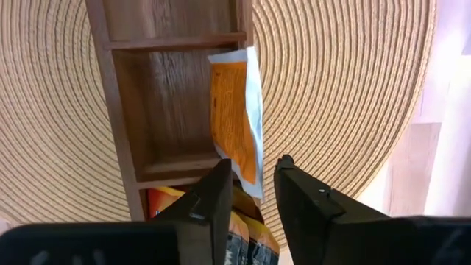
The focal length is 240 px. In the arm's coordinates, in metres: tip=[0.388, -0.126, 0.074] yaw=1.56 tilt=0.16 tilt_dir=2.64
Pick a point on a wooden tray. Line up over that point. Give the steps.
Wooden tray: at (185, 29)
Where the gripper would land: (256, 169)
Gap right in the image ≈ -0.039 m
Gap up in the image ≈ 0.075 m
Image right, in the arm's axes = (cos(yaw), sin(yaw)) = (cos(1.56), sin(1.56)) = (0.011, 1.000)
Image up, in the arm's axes = (-sin(yaw), cos(yaw)) = (-1.000, 0.011)
Move = gap right × image right + gap up × image up = -0.039 × (0.011, 1.000) + 0.075 × (-1.000, 0.011) = (-0.075, -0.038) m
Target = tip + move = (0.388, -0.126) + (-0.075, -0.038) = (0.313, -0.164) m
Distance to move = √((-0.075)² + (-0.038)²) = 0.084 m
Lined up already (within 0.02 m)? 0.084 ≥ 0.02, so no
